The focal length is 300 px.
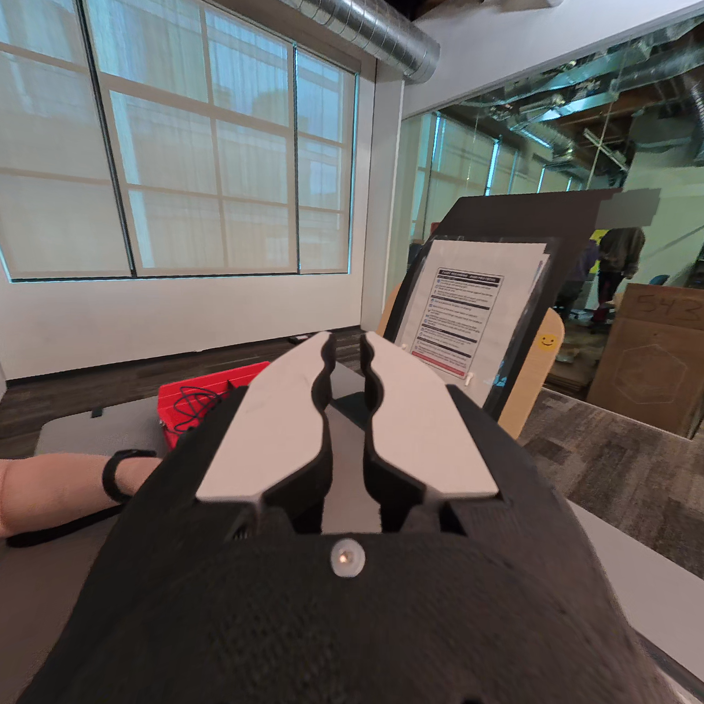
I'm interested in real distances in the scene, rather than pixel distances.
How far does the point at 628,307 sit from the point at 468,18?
8.854 ft

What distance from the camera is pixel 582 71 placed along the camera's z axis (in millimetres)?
2655

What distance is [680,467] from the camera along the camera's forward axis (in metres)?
1.703

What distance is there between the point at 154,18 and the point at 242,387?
347.2 centimetres

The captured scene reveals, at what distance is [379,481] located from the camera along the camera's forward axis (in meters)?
0.072

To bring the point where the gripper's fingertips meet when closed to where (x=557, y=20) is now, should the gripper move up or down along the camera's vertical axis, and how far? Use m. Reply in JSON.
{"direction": "up", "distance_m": 2.287}

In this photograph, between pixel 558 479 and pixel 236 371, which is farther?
pixel 558 479

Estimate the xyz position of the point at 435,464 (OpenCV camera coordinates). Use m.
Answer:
(0.020, 0.027, 0.070)

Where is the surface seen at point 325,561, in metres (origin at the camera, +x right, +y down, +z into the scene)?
(-0.004, 0.036, 0.050)

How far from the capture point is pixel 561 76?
8.940ft

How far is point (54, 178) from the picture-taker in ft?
6.836

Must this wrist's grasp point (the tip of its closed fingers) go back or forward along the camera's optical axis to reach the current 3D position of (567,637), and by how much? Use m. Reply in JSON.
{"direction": "back", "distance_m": 0.103}

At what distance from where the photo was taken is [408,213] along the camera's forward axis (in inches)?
141.85

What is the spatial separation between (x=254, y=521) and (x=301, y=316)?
3.545 m

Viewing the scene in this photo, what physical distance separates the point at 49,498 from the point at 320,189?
3.530 meters

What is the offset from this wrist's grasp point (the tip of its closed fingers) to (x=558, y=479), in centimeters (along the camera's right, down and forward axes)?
(110.1, 68.2, 142.4)

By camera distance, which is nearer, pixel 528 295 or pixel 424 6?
pixel 528 295

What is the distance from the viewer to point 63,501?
1.262ft

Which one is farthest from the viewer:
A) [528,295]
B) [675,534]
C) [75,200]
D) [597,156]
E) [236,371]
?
[597,156]

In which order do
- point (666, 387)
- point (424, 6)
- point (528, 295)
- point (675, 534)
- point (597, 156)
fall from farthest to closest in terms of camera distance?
1. point (597, 156)
2. point (424, 6)
3. point (666, 387)
4. point (675, 534)
5. point (528, 295)

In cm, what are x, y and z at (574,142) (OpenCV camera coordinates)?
(351.9, -331.6, 467.4)

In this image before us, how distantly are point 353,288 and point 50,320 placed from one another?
2892mm

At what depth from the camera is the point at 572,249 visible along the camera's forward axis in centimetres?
41.1

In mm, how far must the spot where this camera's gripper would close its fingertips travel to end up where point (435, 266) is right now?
479

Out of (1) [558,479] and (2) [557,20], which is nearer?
(1) [558,479]

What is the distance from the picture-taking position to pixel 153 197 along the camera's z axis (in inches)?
96.23

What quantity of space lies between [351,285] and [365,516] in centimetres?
356.0
